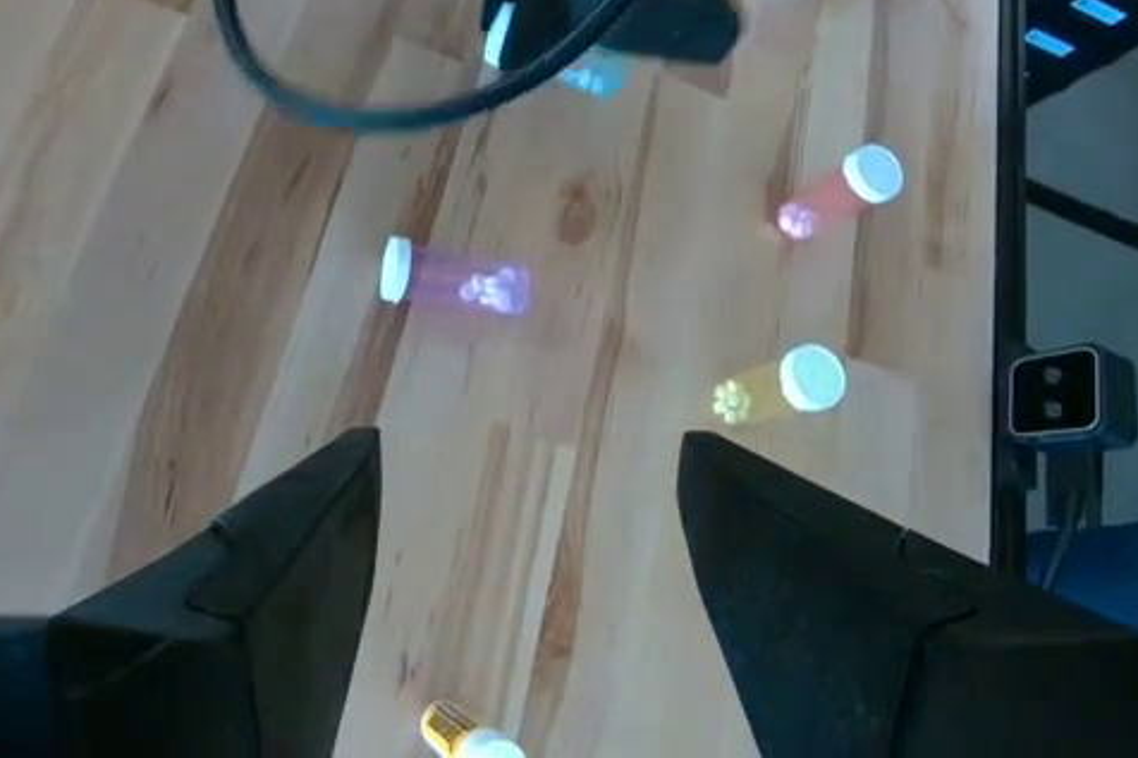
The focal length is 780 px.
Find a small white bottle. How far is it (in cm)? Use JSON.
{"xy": [598, 72], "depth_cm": 37.0}
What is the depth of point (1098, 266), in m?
1.71
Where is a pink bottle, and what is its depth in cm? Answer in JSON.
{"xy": [864, 182], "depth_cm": 35.0}
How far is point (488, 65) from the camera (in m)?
0.38
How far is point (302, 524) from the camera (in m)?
0.07
